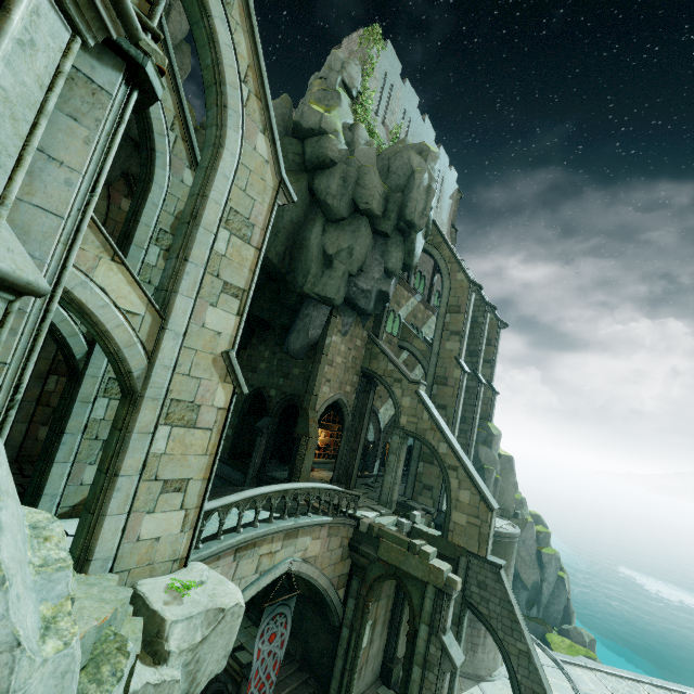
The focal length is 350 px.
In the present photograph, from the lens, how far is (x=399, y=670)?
1797 centimetres

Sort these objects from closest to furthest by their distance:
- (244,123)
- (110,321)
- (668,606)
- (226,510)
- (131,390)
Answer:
(110,321), (131,390), (244,123), (226,510), (668,606)

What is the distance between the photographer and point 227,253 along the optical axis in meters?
9.57

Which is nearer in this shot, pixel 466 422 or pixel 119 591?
pixel 119 591

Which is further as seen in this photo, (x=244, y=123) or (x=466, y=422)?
(x=466, y=422)

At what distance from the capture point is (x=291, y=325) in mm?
21844

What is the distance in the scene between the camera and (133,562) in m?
8.24

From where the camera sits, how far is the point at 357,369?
23266 millimetres

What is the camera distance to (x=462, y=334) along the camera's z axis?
24453mm

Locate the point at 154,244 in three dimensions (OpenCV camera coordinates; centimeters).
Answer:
(-667, -355, 1203)

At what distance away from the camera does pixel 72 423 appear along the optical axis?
34.4ft

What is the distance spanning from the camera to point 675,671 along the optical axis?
142ft

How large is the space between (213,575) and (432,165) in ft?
80.0

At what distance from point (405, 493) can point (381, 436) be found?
171 inches

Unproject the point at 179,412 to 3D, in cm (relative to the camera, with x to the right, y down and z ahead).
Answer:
(-427, 167, 884)

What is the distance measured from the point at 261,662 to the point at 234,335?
11.7 metres

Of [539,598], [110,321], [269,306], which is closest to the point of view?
[110,321]

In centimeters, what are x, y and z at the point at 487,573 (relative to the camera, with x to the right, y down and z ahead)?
(658, 1060, 1627)

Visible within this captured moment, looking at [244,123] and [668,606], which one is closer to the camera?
[244,123]

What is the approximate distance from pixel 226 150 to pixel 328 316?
12.5 metres

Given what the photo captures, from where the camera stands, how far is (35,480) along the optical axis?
33.1ft

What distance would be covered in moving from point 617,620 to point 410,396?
277 feet

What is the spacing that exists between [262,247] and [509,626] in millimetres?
18698
